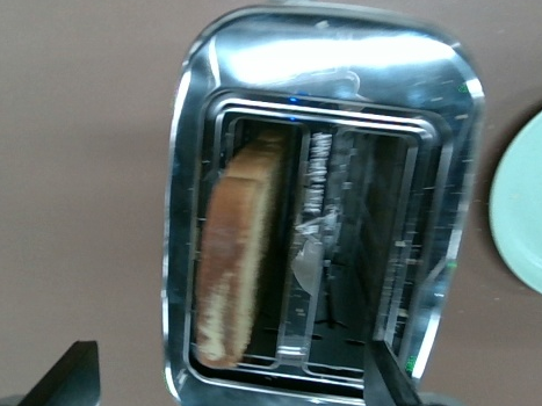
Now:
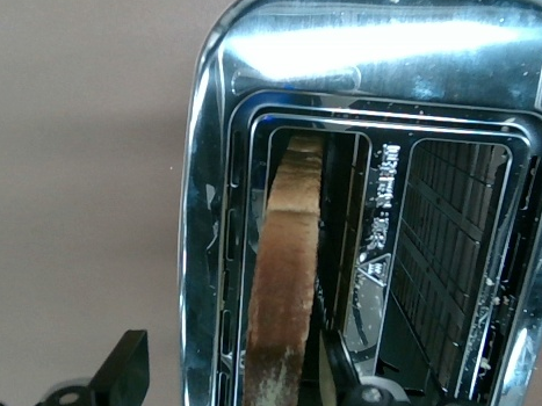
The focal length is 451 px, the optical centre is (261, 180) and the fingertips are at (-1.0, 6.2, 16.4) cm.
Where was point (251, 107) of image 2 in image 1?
[219, 102]
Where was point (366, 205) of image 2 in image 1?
[301, 180]
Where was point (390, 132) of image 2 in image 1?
[321, 124]
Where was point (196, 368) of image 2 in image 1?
[174, 303]
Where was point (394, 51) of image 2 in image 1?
[323, 63]
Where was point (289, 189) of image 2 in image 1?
[243, 164]
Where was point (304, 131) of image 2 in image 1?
[259, 122]
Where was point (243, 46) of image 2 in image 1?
[214, 56]
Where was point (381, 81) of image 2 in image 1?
[313, 85]
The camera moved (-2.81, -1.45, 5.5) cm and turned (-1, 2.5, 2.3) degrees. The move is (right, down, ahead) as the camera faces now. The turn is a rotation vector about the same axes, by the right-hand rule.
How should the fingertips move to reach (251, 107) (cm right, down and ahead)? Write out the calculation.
Same point in image 1: (219, 102)
Lens distortion: small
With the camera's turn undone = (219, 102) rotated by (1, -2.5, -2.3) degrees = (196, 96)
Disparity in x = 196 - 251 = -55 px
Pixels from centre = 196 - 261 = -65 px
Depth = (focal length * move right - pixels from centre * move ahead) / disparity = (451 * (-2.81) - (-65) * 5.5) / (-55) = (-1267.31 - (-357.5)) / (-55) = -909.81 / (-55) = 16.5 cm
Right of the camera = (x - centre x) * depth / focal length = (251 - 261) * 16.5 / 451 = -0.4 cm
Down from the camera = (y - centre y) * depth / focal length = (107 - 180) * 16.5 / 451 = -2.7 cm
Offset = (right, down, depth) - fingertips = (-0.4, -2.7, 16.5) - (-1.0, 6.2, 16.4) = (0.6, -8.9, 0.1) cm
Between the fingers? no
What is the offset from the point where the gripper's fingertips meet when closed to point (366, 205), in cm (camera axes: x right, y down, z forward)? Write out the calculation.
Same point in image 1: (301, 180)
Lens distortion: small
With the camera's turn undone = (301, 180) rotated by (1, -2.5, -2.3) degrees = (281, 171)
Disparity in x = 281 - 366 = -85 px
Pixels from centre = 281 - 261 = 20 px
Depth = (focal length * move right - pixels from centre * move ahead) / disparity = (451 * (-2.81) - 20 * 5.5) / (-85) = (-1267.31 - 110) / (-85) = -1377.31 / (-85) = 16.2 cm
Right of the camera = (x - centre x) * depth / focal length = (366 - 261) * 16.2 / 451 = 3.8 cm
Down from the camera = (y - centre y) * depth / focal length = (205 - 180) * 16.2 / 451 = 0.9 cm
Offset = (right, down, depth) - fingertips = (3.8, 0.9, 16.2) - (-1.0, 6.2, 16.4) = (4.8, -5.3, -0.2) cm
Between the fingers? no
